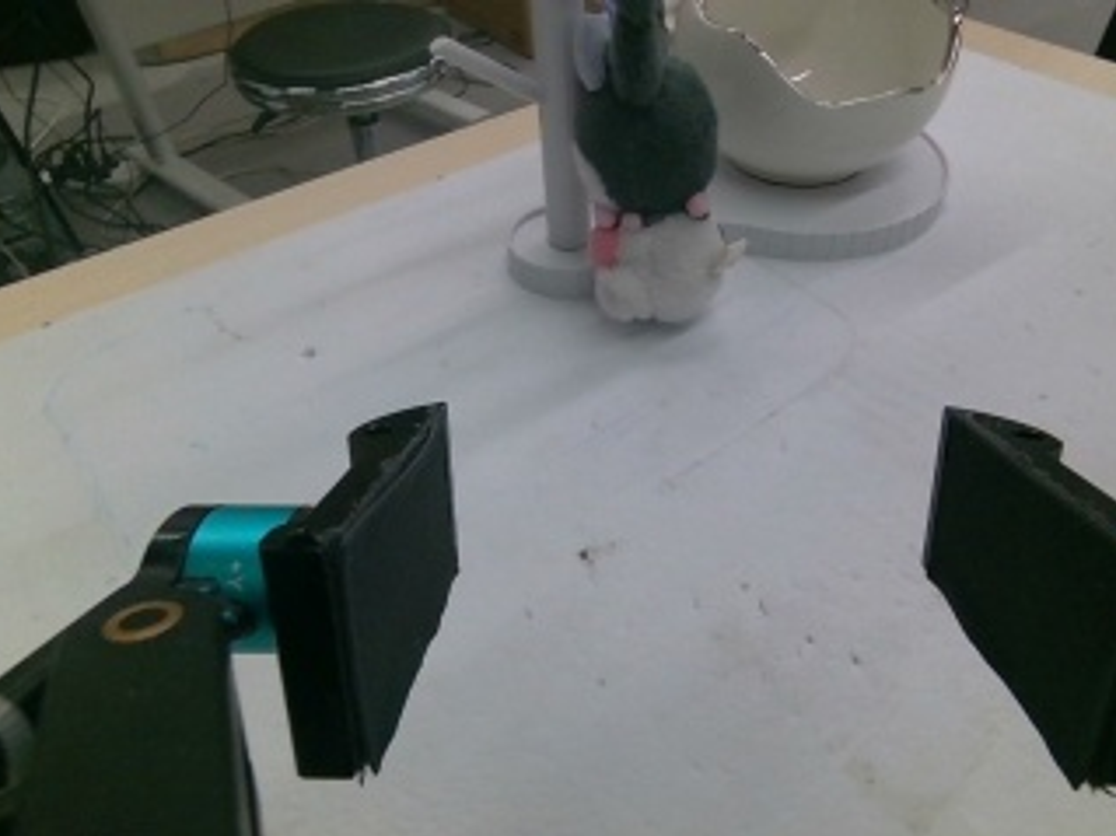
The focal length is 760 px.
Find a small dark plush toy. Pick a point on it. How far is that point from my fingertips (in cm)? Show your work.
Where the fingertips would meet: at (684, 470), depth: about 11.4 cm
Small dark plush toy: at (662, 253), depth: about 29.9 cm
Ahead = object depth - fingertip depth = 29.9 - 11.4 = 18.5 cm
Right of the fingertips: about 0.7 cm
Down from the fingertips: about -7.3 cm
Total distance = sqrt(ahead^2 + right^2 + down^2) = sqrt(18.5^2 + 0.7^2 + (-7.3)^2) = 19.9 cm
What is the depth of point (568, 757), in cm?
20.3
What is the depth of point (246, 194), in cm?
159.0
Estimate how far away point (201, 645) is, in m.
0.06
